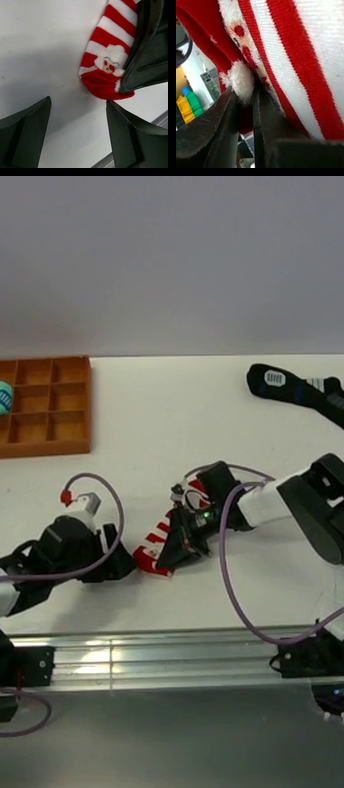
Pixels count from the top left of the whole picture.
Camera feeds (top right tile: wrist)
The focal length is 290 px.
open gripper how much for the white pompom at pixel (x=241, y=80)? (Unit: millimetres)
11 millimetres
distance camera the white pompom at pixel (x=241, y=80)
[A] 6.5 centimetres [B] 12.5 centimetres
[B]
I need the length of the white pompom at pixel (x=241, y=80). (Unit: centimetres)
1.6 centimetres
